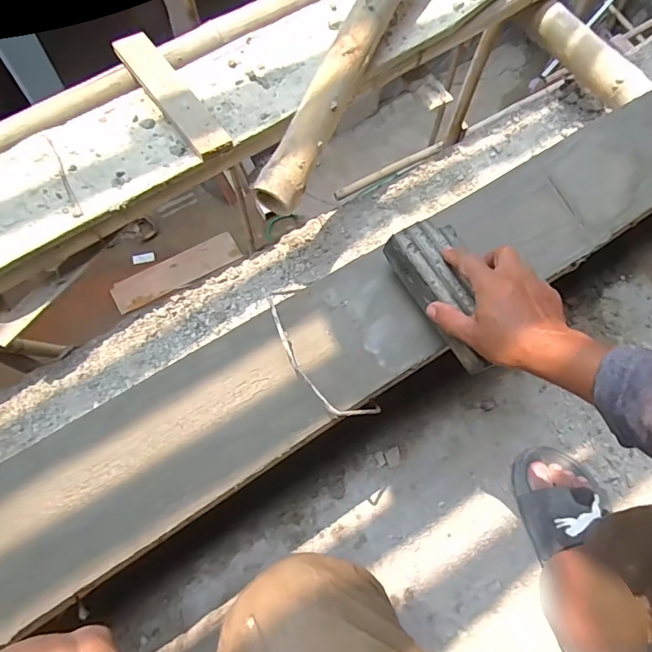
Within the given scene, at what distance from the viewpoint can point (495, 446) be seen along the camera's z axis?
2.397ft

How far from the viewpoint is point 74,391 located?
71.8cm

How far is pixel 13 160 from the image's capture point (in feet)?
2.21

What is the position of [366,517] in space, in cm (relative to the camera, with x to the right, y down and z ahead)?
(5.7, 27.1, 68.0)

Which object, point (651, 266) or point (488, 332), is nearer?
point (488, 332)

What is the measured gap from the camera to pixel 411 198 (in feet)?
2.86

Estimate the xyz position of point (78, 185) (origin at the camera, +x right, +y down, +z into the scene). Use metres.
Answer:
(-0.336, -0.191, 0.656)

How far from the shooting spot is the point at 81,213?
643 mm

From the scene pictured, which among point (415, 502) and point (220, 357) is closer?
point (220, 357)

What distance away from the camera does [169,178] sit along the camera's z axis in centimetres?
67.5

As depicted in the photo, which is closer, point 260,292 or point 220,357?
point 220,357

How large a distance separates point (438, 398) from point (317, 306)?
0.30m

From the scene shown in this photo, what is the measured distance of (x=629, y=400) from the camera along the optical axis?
0.36m

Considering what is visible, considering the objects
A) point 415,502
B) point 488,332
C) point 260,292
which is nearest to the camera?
point 488,332

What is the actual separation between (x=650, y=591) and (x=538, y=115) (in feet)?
2.84

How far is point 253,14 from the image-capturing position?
2.627 ft

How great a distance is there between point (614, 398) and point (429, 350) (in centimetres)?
19.7

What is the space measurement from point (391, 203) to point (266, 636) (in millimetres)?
688

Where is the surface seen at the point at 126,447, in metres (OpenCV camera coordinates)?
(-0.196, 0.119, 0.473)

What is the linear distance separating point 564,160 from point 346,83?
31.7cm

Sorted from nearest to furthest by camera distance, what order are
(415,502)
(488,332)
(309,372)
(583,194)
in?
(488,332), (309,372), (583,194), (415,502)

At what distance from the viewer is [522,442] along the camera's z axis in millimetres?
730

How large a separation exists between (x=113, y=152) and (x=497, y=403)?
0.68 m
